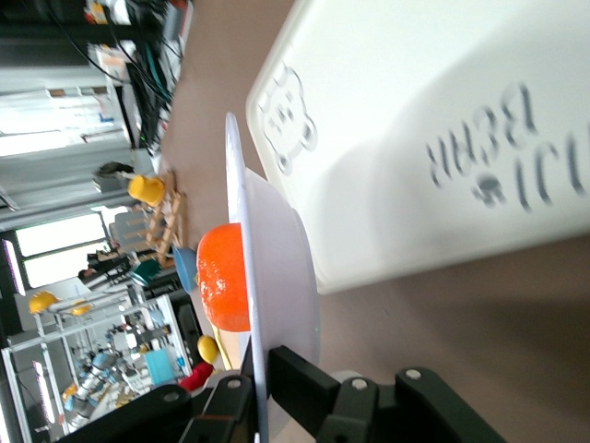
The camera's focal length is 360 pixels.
Operator: So is the tray at 442,138 further from the camera than 44 centimetres, would you say? It may not be in the frame, in which case answer NOT_FOUND.
Robot: nope
Operator: So how far away from us is the plate at 277,304 in this picture? Answer in cm. No need to be exact. It may not be in the frame, in which case answer NOT_FOUND.
Robot: 14 centimetres
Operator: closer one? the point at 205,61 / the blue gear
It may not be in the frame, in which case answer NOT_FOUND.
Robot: NOT_FOUND
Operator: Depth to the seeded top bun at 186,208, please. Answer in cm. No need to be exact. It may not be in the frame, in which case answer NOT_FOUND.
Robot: NOT_FOUND
